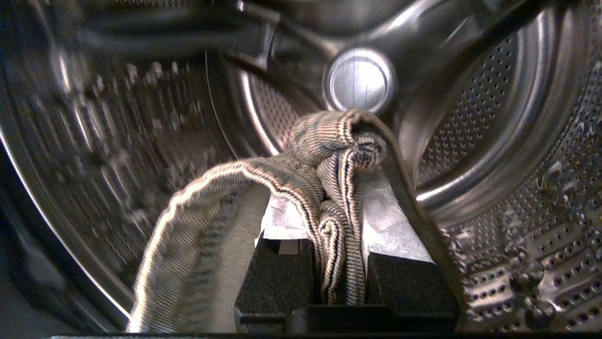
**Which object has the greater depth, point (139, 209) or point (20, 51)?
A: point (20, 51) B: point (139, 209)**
B: point (139, 209)

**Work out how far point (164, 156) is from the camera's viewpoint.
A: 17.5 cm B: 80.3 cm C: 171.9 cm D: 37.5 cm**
D: 37.5 cm

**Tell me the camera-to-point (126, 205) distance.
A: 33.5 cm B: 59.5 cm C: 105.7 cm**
A: 33.5 cm

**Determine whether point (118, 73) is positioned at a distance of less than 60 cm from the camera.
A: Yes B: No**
A: Yes

